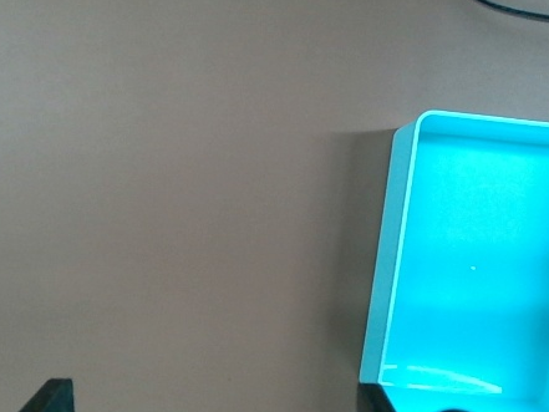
Prompt: The box at (389, 276) is on the left or the right of the end effector?
Response: right

